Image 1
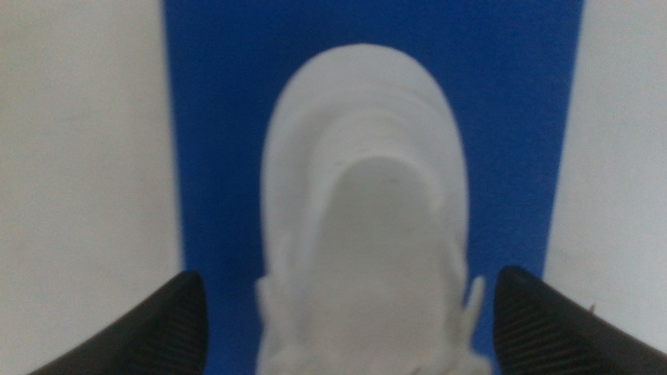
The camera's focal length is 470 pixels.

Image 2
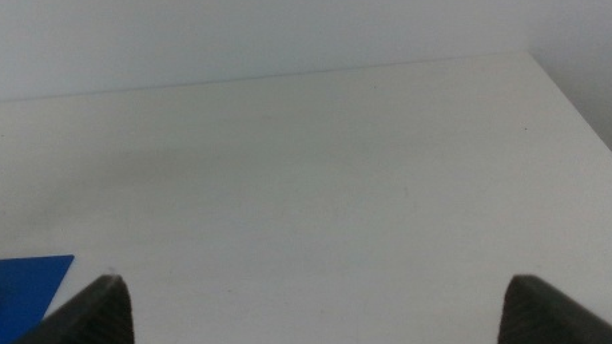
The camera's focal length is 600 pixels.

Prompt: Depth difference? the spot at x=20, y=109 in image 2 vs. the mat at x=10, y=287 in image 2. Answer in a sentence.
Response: My estimate is 24.8 centimeters.

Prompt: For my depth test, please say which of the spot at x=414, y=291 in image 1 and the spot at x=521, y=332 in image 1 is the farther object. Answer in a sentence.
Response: That's the spot at x=414, y=291 in image 1.

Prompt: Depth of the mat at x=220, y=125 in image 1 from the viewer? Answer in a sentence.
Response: I'd estimate 13.2 centimeters.

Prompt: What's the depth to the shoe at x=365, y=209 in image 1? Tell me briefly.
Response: Close to 13.3 centimeters.

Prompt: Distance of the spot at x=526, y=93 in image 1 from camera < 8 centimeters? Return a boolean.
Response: False

